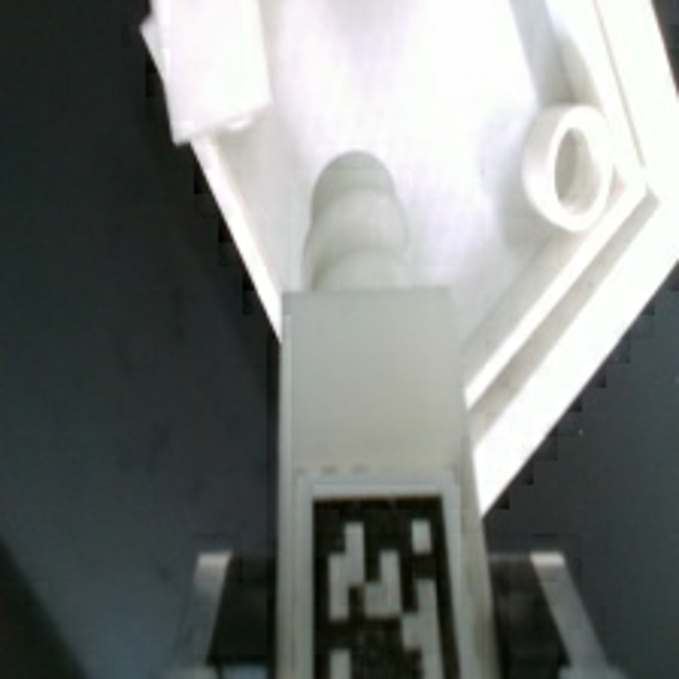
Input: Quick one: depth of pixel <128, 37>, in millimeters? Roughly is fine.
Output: about 220 mm
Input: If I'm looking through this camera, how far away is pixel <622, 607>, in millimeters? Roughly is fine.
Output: about 296 mm
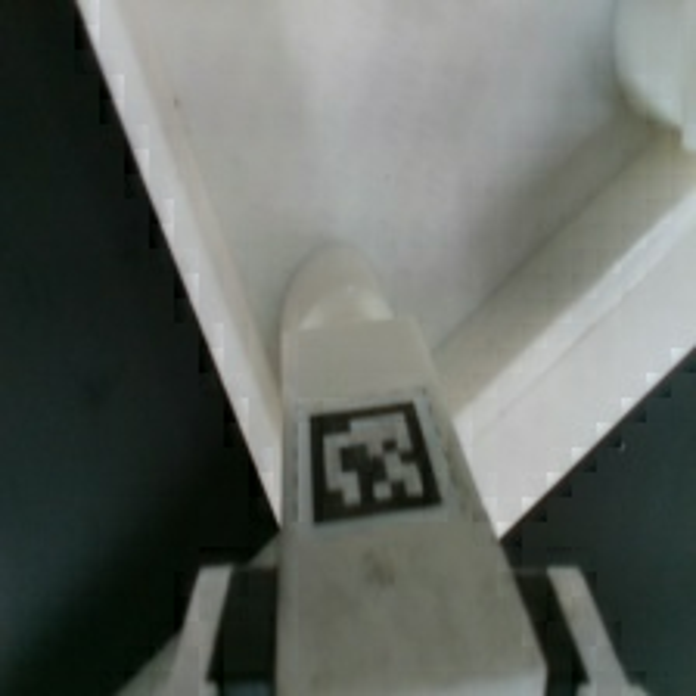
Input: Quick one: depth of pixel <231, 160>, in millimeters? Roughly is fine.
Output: about 134 mm
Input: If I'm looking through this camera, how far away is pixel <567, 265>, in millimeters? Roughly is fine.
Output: about 143 mm
